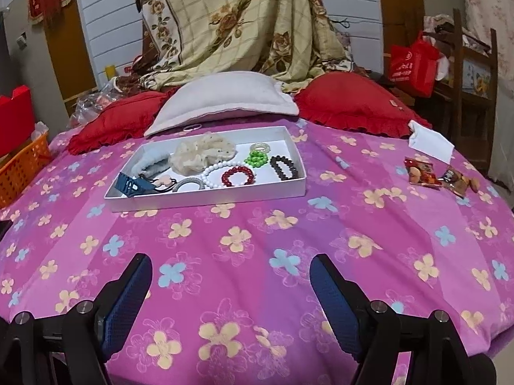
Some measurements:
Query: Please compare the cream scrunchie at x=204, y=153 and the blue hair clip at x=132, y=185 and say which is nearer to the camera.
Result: The blue hair clip
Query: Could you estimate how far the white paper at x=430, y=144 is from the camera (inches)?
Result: Approx. 15.5 in
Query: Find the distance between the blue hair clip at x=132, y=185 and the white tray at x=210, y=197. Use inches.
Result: Approx. 5.0 in
